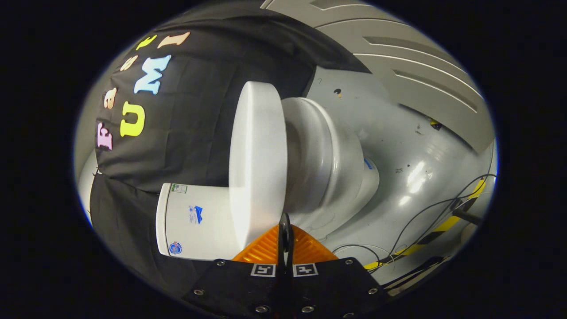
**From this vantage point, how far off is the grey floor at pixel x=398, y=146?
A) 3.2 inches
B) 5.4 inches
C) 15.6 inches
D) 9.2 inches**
C)

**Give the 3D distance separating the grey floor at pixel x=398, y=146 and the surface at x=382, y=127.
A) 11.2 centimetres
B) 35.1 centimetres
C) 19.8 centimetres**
A)

